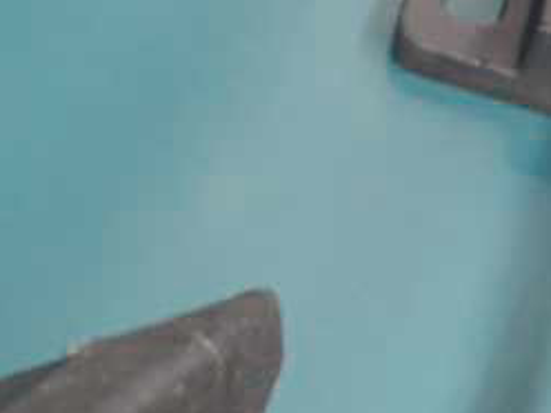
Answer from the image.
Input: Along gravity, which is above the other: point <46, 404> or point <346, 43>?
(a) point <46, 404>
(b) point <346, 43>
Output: a
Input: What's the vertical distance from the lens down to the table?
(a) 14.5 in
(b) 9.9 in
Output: b
